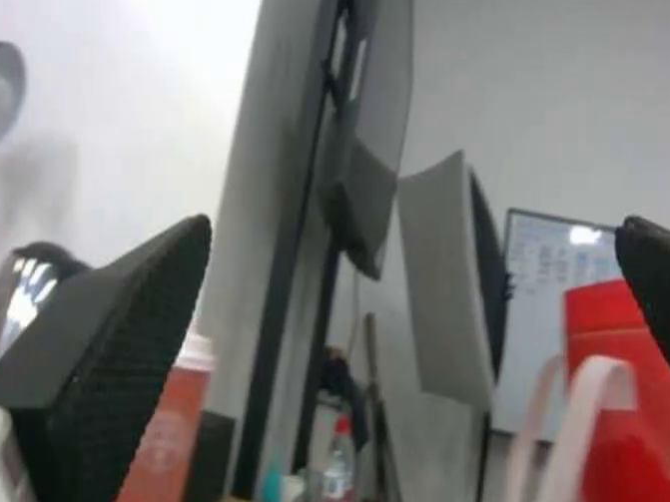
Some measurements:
Operator: Quick one: depth of the point at [431, 463]?
Robot: ~2.79 metres
Operator: Report the depth value at the point at [583, 225].
Robot: ~2.43 metres
Operator: i need the depth for the point at [597, 412]
Robot: ~0.29 metres
Operator: I'd like to know the distance between the point at [434, 139] and the point at [265, 163].
Robot: ~1.89 metres
Operator: How far is the point at [265, 163] from me, looking through this camera?
Robot: ~1.03 metres
Operator: Estimate depth: the point at [425, 87].
Robot: ~2.80 metres
Operator: Depth check: which is nearer the camera, the point at [434, 139] or the point at [598, 406]?
Robot: the point at [598, 406]
Operator: Q: distance between the point at [597, 412] and the point at [431, 463]?
Robot: ~2.67 metres
